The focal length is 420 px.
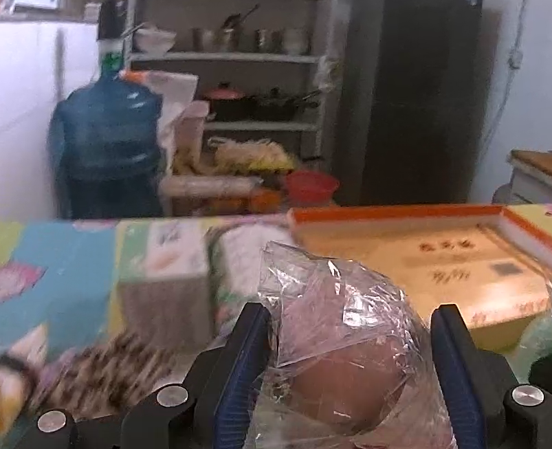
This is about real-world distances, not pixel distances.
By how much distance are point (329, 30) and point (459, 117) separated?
84.2 cm

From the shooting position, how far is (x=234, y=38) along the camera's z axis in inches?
79.53

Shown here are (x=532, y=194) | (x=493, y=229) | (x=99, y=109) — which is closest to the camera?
(x=493, y=229)

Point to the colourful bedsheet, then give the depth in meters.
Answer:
[19,285], 0.367 meters

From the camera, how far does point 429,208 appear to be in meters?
0.505

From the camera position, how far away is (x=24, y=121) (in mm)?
732

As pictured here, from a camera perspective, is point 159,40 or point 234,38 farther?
point 234,38

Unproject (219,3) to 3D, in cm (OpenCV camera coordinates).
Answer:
(-34.9, -118.2, 208.1)

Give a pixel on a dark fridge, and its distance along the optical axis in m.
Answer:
(411, 78), 1.942 m

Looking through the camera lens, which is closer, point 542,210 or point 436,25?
point 542,210

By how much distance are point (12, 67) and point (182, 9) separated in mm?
1658

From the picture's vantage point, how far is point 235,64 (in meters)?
2.219

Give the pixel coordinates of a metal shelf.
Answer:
(232, 57)

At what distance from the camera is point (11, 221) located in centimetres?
67.5

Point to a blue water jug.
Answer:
(108, 154)

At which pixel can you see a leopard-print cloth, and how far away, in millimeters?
(108, 367), 214 millimeters

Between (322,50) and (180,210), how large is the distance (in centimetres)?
134.0

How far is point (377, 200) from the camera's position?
86.07 inches

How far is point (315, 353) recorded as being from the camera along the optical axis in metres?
0.095

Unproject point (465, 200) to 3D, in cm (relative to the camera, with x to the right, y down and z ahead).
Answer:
(111.7, -13.9, 234.4)

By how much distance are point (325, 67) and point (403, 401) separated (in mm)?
2060

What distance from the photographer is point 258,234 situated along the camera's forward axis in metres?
0.358

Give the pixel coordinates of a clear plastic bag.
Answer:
[349,374]
